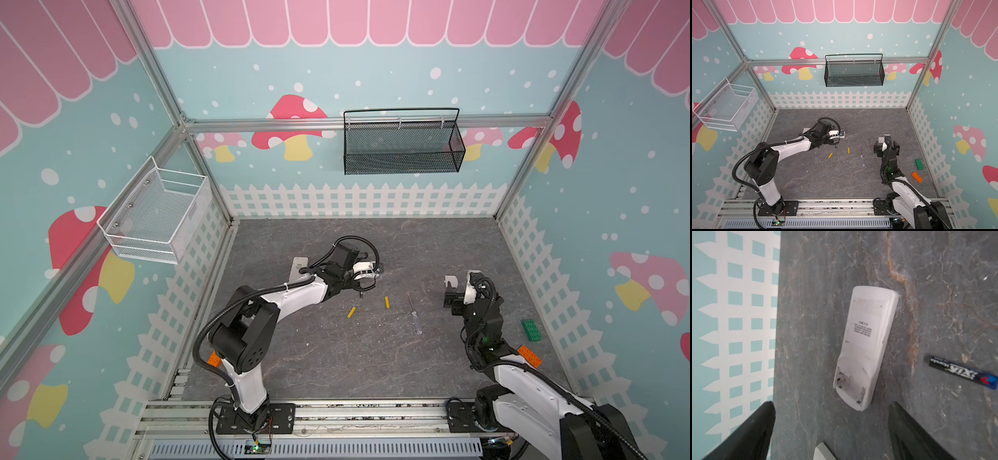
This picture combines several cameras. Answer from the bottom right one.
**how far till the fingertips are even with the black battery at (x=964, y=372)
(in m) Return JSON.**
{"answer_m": 0.025}

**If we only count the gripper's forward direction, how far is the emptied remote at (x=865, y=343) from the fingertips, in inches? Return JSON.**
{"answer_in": 3.4}

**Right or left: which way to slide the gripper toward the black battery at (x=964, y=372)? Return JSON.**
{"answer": "right"}

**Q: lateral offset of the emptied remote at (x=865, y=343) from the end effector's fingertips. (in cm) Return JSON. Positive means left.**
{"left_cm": -4.6}

